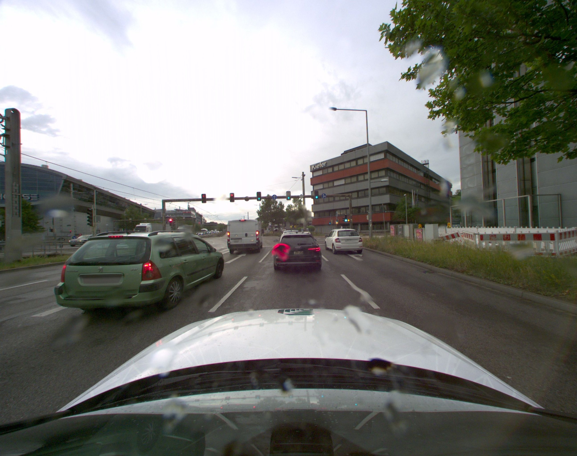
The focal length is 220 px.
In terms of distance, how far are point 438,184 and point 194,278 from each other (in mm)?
93985

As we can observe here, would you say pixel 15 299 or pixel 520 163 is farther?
pixel 520 163

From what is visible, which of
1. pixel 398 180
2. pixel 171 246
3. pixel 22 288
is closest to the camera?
pixel 171 246

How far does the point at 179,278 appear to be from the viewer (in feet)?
15.1

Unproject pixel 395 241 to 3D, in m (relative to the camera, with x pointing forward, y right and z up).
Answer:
(13.11, 6.25, -0.86)

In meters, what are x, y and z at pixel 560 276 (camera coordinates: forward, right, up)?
(4.65, 5.78, -1.06)

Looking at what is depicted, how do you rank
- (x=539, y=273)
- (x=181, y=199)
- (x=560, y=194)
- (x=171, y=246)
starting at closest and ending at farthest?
(x=171, y=246) < (x=539, y=273) < (x=560, y=194) < (x=181, y=199)

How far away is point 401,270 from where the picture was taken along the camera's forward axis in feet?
24.2

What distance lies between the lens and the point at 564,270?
15.1 ft

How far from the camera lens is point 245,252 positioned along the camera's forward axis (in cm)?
1445

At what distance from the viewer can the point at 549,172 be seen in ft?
52.2

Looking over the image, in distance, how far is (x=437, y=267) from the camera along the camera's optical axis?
289 inches

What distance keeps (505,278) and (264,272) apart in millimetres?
6541

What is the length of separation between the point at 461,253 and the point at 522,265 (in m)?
2.52

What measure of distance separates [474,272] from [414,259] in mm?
2709

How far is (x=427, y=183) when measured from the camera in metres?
68.1

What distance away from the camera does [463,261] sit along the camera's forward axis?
6995mm

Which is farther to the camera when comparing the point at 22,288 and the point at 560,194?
the point at 560,194

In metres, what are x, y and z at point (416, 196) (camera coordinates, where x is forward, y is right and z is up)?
(46.50, 26.73, 6.42)

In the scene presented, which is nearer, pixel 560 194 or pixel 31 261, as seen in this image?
pixel 31 261

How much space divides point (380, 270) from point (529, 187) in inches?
798

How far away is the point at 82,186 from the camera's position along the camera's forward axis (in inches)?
2296

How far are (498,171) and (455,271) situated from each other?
19809 mm
